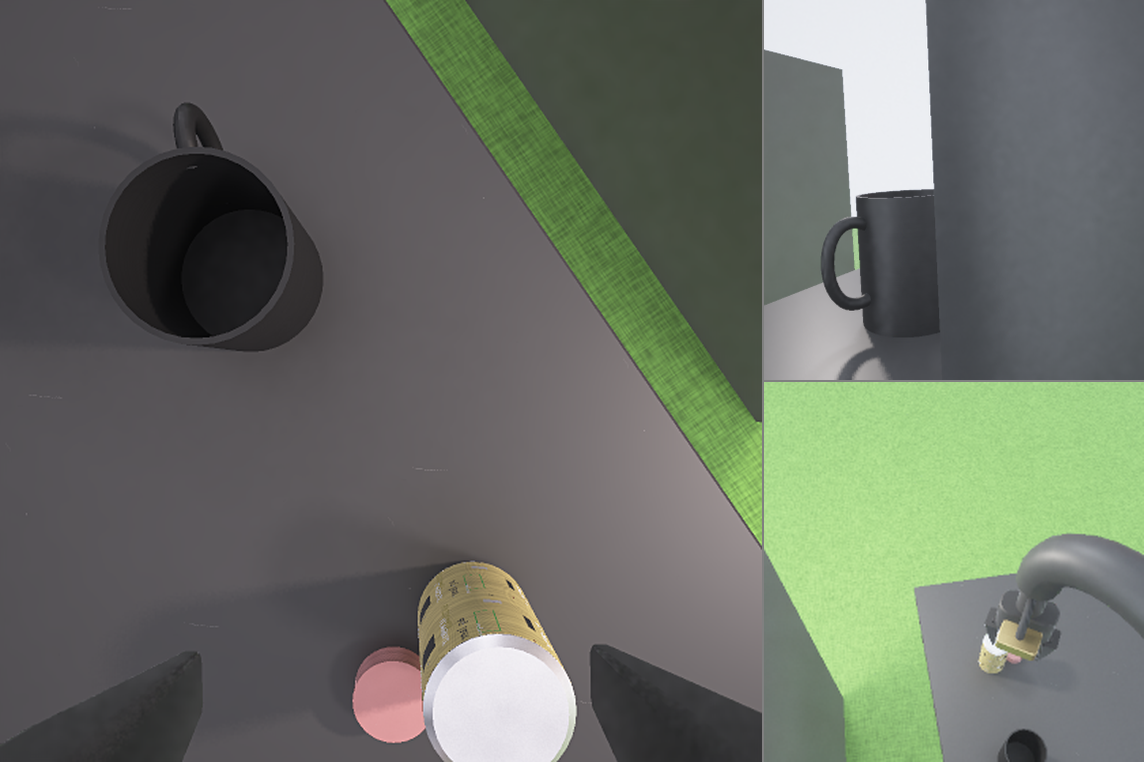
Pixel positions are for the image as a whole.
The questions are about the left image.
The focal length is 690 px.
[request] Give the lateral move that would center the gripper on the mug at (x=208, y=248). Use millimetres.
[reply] 110mm to the left
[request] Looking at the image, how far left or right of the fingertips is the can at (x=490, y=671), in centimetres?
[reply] 4.2cm to the right
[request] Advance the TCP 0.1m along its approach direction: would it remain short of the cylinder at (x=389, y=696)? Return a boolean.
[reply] True
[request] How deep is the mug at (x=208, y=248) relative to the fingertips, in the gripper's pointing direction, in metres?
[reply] 0.273m
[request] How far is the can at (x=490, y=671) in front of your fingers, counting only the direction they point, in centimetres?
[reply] 14.5cm
